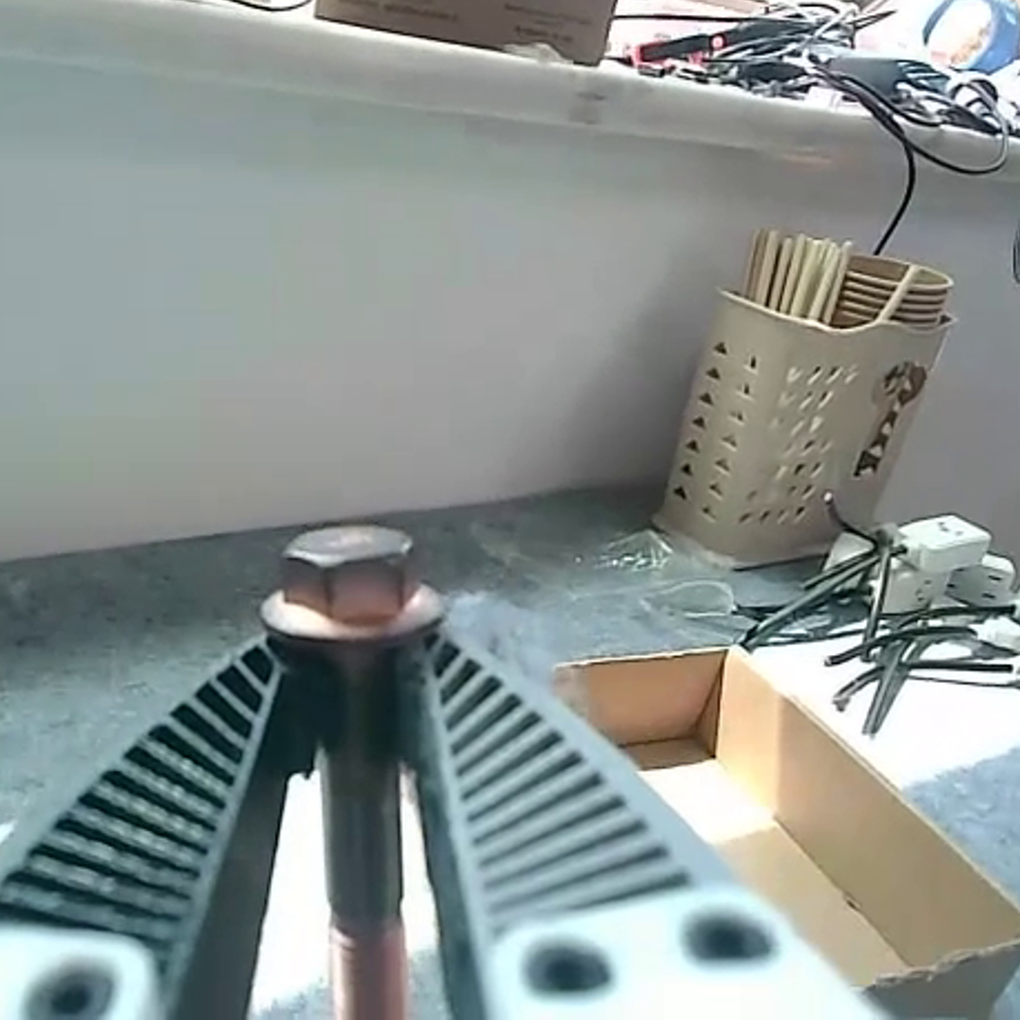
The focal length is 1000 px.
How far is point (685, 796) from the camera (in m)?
0.418
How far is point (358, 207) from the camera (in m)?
0.510
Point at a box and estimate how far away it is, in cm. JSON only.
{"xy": [918, 930], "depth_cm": 34.9}
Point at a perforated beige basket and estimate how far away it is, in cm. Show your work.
Position in the image: (801, 414)
Endpoints: (755, 563), (830, 328)
Span in pixels = sqrt((830 - 755)^2 + (563 - 328)^2) = 247 px
Physical span: about 15.2 cm
Distance = focal length * physical span / span in pixels = 1000 * 15.2 / 247 = 61.5 cm
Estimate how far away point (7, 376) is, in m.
0.464
